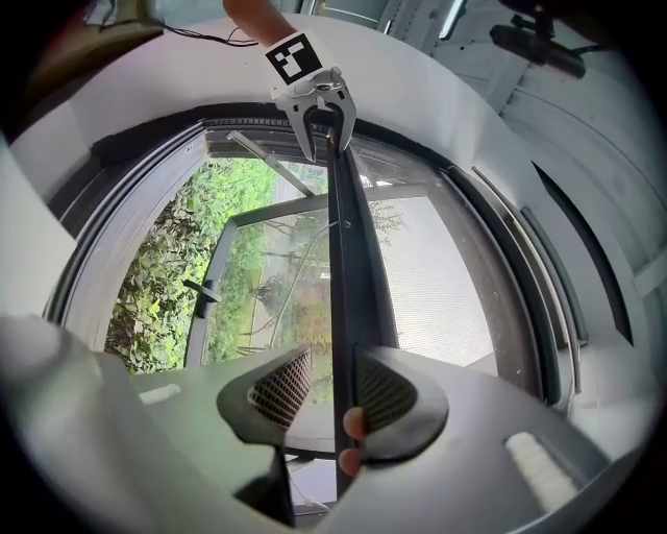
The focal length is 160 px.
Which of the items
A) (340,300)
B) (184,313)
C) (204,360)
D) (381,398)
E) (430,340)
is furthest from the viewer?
(184,313)

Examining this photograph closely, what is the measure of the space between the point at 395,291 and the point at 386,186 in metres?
0.348

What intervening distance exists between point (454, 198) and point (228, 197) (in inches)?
36.87

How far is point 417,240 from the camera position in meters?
0.412

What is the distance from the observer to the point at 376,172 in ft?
1.499

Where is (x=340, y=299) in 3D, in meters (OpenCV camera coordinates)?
(0.007, 0.024, 0.115)

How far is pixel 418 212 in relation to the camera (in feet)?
1.505

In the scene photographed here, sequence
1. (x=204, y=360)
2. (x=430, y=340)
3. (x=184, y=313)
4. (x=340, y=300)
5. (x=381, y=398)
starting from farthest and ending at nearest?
(x=184, y=313) > (x=204, y=360) > (x=430, y=340) > (x=340, y=300) > (x=381, y=398)

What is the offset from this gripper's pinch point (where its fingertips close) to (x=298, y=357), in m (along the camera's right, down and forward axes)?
(-0.012, 0.001, -0.021)

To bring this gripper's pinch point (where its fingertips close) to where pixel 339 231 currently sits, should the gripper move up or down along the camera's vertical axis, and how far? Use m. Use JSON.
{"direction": "up", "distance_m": 0.084}

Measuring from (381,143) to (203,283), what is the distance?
65.5 cm

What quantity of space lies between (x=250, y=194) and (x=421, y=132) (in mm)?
962

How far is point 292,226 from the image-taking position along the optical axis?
0.525 metres

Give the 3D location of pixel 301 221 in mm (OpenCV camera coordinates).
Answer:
(-101, -154, 528)

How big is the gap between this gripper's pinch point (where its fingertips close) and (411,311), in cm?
29.7

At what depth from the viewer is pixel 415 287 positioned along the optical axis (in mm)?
355

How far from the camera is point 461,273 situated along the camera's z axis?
0.342 meters

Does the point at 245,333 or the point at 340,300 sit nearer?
the point at 340,300

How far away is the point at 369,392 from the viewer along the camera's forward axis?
78 mm

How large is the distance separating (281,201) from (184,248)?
390 millimetres

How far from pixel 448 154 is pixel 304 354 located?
65.8 centimetres

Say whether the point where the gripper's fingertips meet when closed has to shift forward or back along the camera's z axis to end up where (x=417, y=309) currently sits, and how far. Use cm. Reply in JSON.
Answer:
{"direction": "forward", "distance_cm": 22.5}

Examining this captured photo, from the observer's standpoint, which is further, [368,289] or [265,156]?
[265,156]

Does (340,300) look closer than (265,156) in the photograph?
Yes

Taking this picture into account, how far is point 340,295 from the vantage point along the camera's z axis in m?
0.116

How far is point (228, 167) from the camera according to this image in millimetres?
605

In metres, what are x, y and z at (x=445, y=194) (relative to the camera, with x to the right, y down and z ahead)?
(0.360, -0.228, 0.414)
